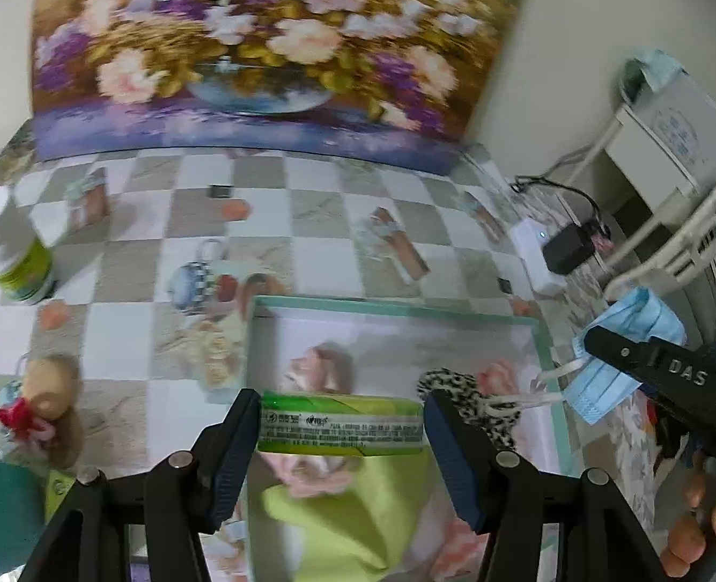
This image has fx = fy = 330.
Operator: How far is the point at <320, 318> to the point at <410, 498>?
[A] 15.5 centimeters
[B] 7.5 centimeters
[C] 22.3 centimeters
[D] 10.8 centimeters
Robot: A
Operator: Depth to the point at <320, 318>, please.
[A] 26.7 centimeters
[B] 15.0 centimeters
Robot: A
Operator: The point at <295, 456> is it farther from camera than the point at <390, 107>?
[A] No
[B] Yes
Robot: A
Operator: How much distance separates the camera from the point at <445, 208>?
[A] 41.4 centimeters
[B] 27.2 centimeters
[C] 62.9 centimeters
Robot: A
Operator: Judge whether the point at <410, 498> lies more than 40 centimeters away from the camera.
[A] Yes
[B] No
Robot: B
